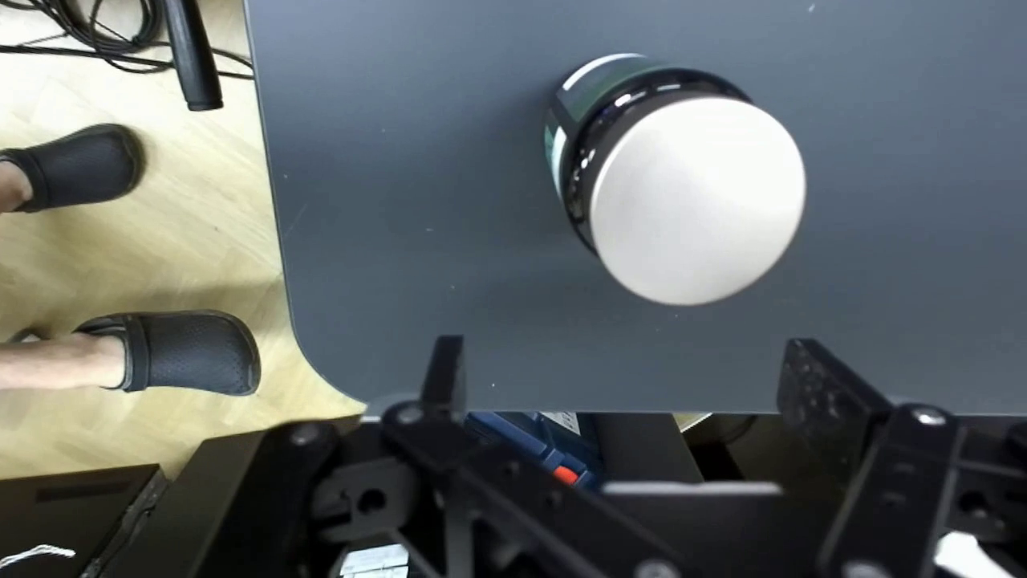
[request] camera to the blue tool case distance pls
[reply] 98.1 cm.
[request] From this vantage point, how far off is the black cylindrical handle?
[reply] 40.4 cm.
